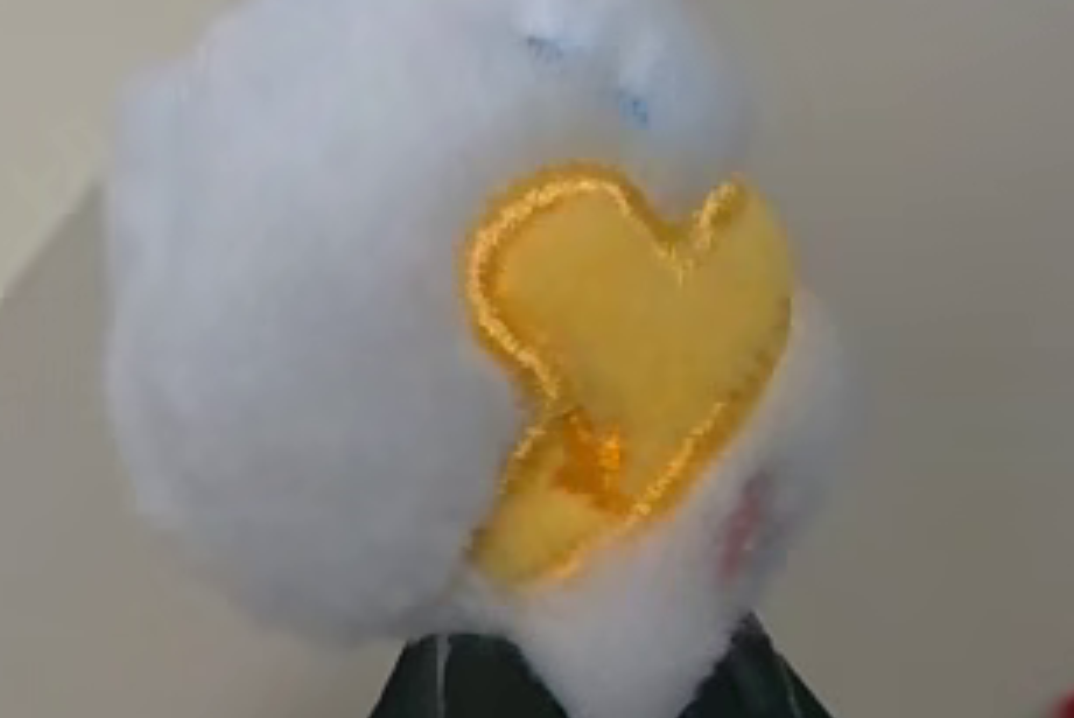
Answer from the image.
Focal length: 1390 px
**Question:** Do you know how wide the white plush ball near <453, 373> is, in centimetres?
**Answer:** about 4.7 cm

